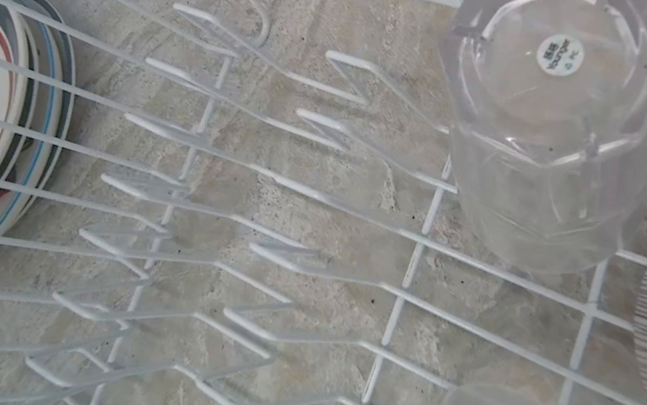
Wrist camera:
**How far does pixel [574, 52] lie from the point of view of this shot?**
126 mm.

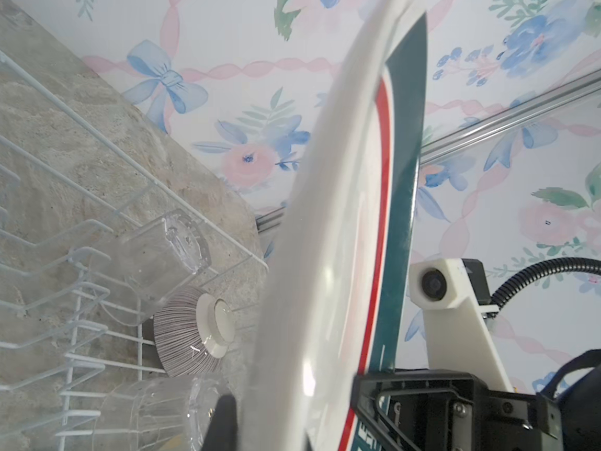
**How far does pixel [557, 254] lie from the point of view of this shot?**
763 mm.

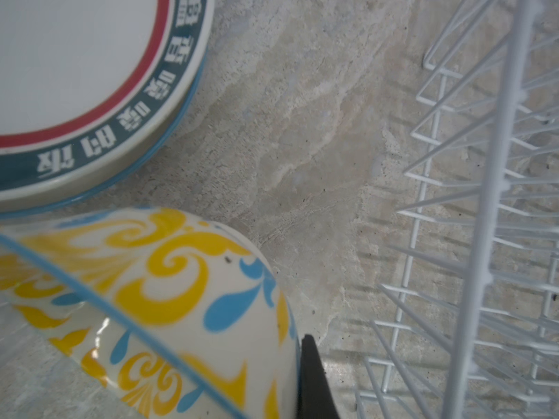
**How far does pixel [18, 339] lie from the point of view of this shot?**
140 mm.

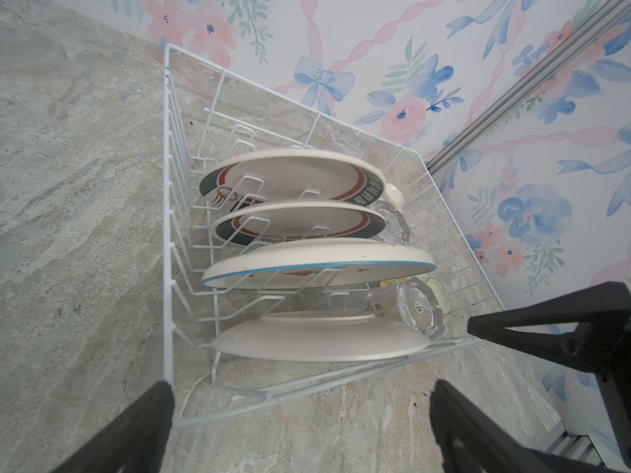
**How far does pixel [40, 456] lie from the point of view of this shot?**
167 mm.

